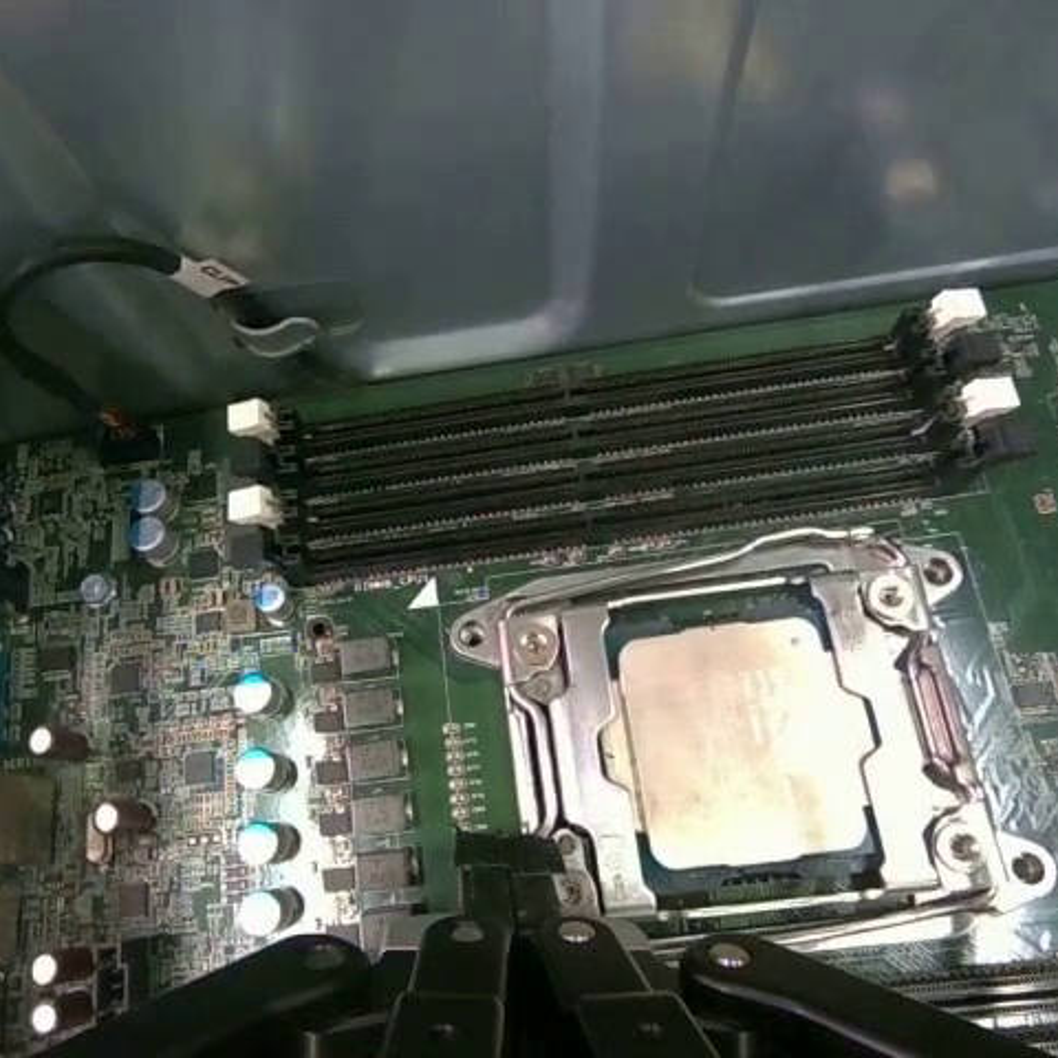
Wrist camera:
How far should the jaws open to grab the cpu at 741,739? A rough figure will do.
50 millimetres

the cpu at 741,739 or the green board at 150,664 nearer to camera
the cpu

